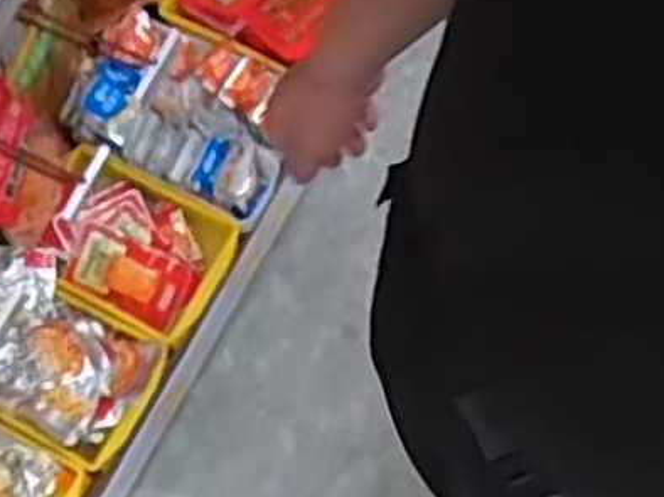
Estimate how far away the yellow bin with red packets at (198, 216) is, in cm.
140.1
